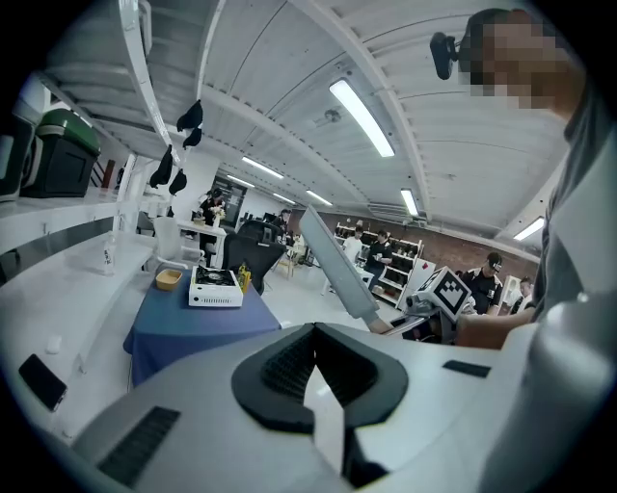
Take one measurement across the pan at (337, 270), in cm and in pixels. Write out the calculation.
True span ~ 3.9 cm
Opposite edges: (329, 281), (353, 265)
Apparent span = sqrt((353 - 329)**2 + (281 - 265)**2) = 29 px
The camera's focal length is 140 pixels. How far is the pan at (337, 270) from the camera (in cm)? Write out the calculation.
Distance = focal length * true span / apparent span = 140 * 3.9 / 29 = 18.8 cm
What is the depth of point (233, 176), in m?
4.549
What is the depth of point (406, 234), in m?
3.860
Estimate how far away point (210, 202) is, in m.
2.277
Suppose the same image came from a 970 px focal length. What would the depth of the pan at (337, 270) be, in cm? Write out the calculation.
Distance = focal length * true span / apparent span = 970 * 3.9 / 29 = 130.4 cm
